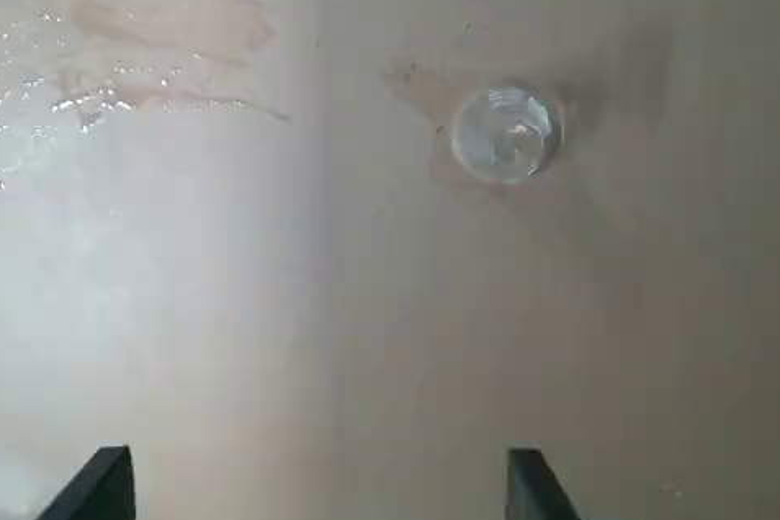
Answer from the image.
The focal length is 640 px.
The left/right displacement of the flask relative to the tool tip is 13.7 cm right.
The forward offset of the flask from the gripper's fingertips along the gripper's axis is 41.4 cm.
